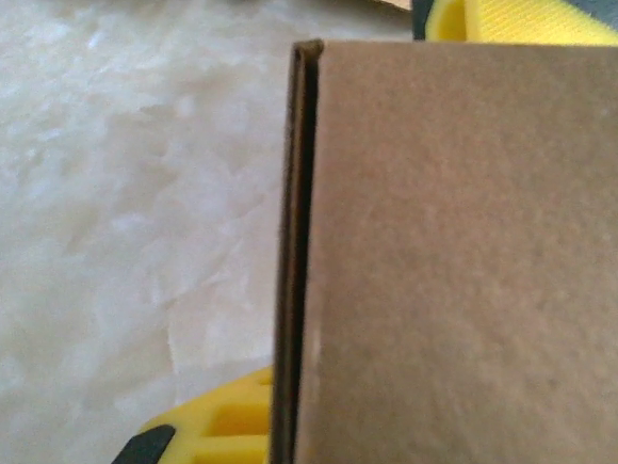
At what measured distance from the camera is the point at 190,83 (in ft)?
0.841

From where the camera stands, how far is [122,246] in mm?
206

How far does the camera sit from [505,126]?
0.052m

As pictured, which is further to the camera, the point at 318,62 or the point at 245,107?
the point at 245,107

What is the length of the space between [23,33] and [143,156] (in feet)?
0.489

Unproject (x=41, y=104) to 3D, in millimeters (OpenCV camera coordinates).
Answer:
(-163, -78, 253)

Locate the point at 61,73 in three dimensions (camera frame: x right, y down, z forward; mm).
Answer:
(-157, -101, 265)

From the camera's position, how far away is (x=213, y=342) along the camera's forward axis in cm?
18.2

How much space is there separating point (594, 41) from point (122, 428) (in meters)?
0.199

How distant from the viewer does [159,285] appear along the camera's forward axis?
0.642ft

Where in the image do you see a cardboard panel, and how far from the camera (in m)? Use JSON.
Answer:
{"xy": [480, 269], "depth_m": 0.047}

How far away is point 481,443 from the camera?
40 millimetres

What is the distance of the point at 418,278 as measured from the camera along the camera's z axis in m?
0.047

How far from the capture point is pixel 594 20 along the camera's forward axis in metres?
0.091

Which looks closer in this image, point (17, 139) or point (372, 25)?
point (17, 139)

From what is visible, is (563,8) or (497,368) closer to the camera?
(497,368)

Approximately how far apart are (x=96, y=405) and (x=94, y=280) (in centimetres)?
5.7

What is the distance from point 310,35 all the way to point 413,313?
0.873 ft
